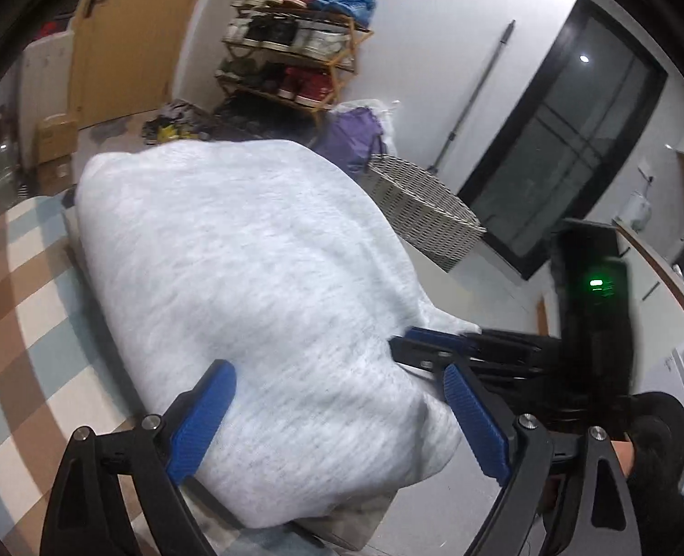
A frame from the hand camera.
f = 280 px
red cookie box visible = No
wooden shoe rack pixel = (294,65)
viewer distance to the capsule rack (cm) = Not in view
lens-to-point (469,88) distance (cm) = 75.4
woven basket pixel = (426,211)
